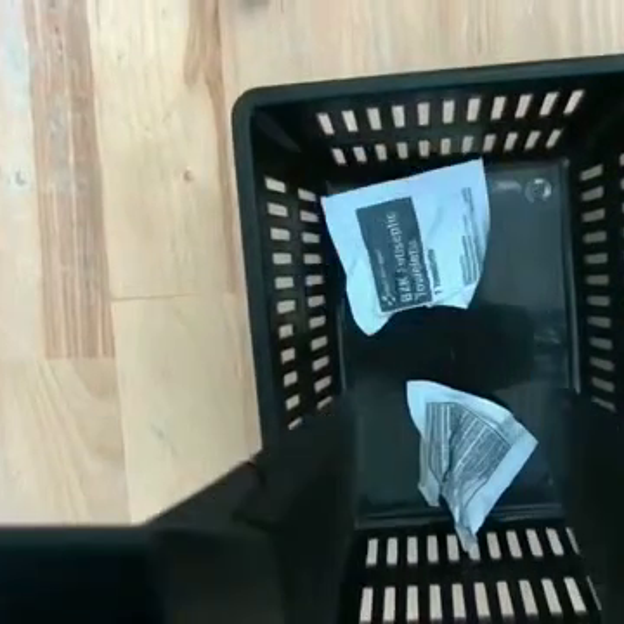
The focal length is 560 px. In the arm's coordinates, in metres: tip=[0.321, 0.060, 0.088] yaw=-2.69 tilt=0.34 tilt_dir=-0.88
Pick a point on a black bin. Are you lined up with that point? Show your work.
Black bin: pixel (295, 276)
Spot straight below the gripper: (448, 362)
Error right in the picture ~ -0.046 m
Error up in the picture ~ 0.029 m
Picture right, in the arm's axes = (cos(yaw), sin(yaw)) = (cos(-2.69), sin(-2.69)) = (-0.900, -0.436)
Picture up, in the arm's axes = (-sin(yaw), cos(yaw)) = (0.436, -0.900)
Move = error right * picture right + error up * picture up = -0.046 * (-0.900, -0.436) + 0.029 * (0.436, -0.900) = (0.054, -0.006) m
Goal = tip + move = (0.321, 0.060) + (0.054, -0.006) = (0.375, 0.054) m
Length of the move = sqrt(0.054**2 + (-0.006)**2) = 0.054 m
Lined up (within 0.02 m)? 0.054 >= 0.02, so no
